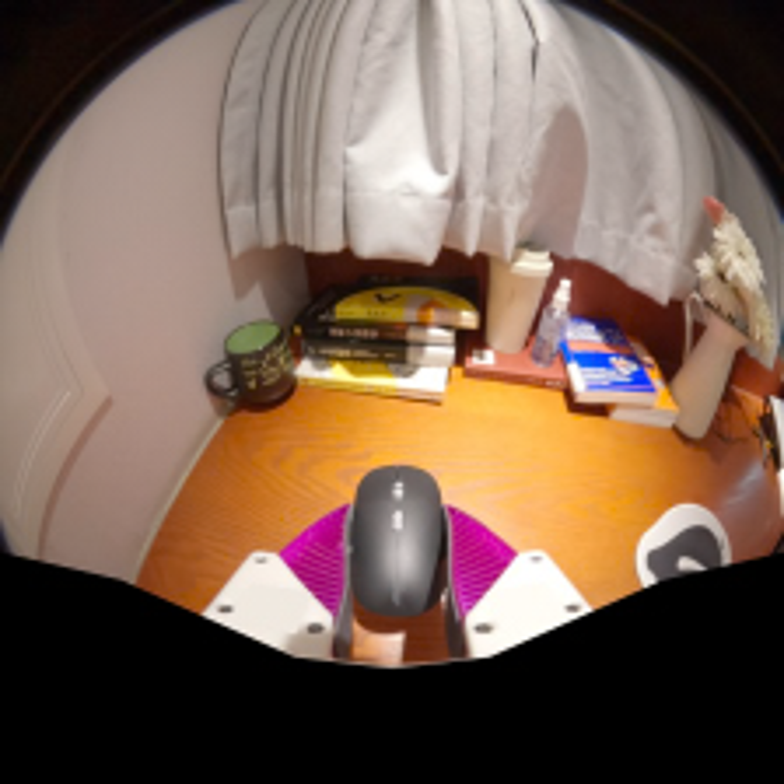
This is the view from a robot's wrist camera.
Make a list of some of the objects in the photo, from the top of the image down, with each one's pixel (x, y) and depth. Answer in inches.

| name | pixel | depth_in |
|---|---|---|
| white tumbler | [516, 285] | 14.5 |
| book | [463, 285] | 18.8 |
| book | [414, 302] | 16.9 |
| clear spray bottle | [554, 320] | 14.7 |
| book | [309, 330] | 17.3 |
| book | [414, 355] | 16.2 |
| book | [600, 358] | 15.5 |
| dark green mug | [260, 362] | 13.8 |
| book | [484, 362] | 17.1 |
| book | [351, 376] | 16.5 |

